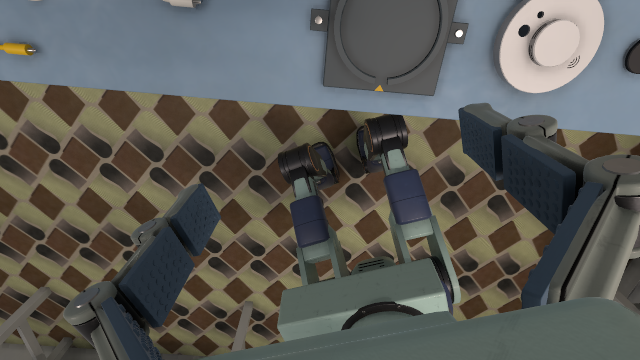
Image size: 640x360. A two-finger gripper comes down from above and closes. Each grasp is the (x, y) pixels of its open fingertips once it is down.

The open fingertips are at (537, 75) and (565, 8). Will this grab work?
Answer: Yes

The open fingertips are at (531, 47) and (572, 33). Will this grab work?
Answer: No

